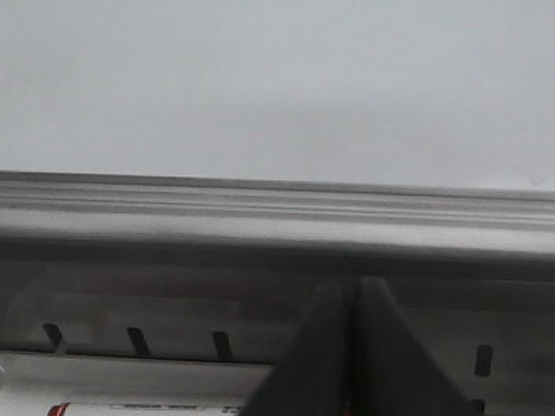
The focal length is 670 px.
(1) How far away along the pointing direction is the marker tray at pixel column 23, row 385 from the gripper fingertips?
Solution: Estimated 16.6 centimeters.
(2) Lateral offset, tool tip to the marker tray at pixel column 23, row 385?
Solution: 15.7 centimeters left, approximately.
(3) What's the gripper-frame vertical offset between the gripper's line and the marker tray at pixel column 23, row 385?
Solution: Move 14.7 centimeters down.
